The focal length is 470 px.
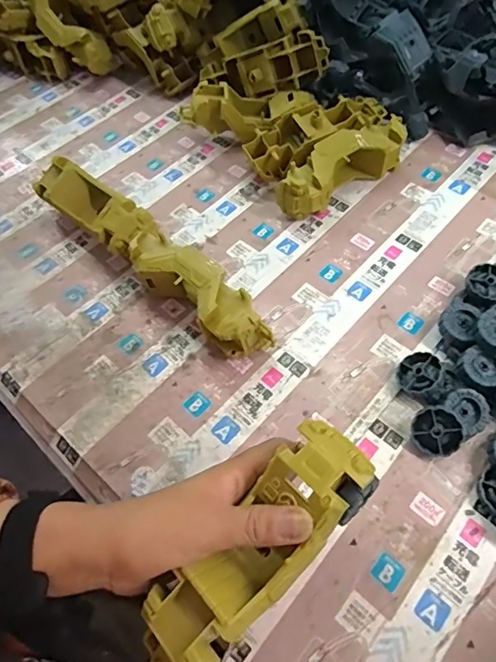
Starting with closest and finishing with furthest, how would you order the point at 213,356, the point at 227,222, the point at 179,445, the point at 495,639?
the point at 495,639 < the point at 179,445 < the point at 213,356 < the point at 227,222

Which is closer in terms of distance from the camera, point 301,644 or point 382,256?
point 301,644

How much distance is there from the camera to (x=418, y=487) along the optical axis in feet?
1.210

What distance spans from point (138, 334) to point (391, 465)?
26.3 centimetres

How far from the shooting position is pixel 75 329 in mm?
483

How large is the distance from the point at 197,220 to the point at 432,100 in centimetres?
31.7

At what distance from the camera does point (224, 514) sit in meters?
0.281

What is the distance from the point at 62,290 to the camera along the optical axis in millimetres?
512

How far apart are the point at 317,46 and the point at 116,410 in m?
0.474

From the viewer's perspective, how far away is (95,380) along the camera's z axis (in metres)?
0.447

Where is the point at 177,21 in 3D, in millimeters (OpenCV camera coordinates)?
(-95, -418, 625)

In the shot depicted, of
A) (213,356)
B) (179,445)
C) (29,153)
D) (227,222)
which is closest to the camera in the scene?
(179,445)

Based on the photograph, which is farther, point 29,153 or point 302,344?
point 29,153

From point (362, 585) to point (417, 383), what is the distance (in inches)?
6.32

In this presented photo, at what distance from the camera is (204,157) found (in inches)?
24.04

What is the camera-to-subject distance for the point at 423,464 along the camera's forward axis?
0.377 meters

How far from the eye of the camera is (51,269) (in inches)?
20.91

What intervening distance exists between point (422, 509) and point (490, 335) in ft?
0.500

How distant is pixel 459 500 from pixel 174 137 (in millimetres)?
553

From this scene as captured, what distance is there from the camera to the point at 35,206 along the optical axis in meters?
0.585

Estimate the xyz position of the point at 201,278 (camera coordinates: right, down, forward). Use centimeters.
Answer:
(-4.2, -4.8, 42.3)

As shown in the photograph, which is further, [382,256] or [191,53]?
[191,53]

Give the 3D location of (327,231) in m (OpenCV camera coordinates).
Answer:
(0.088, -0.110, 0.512)
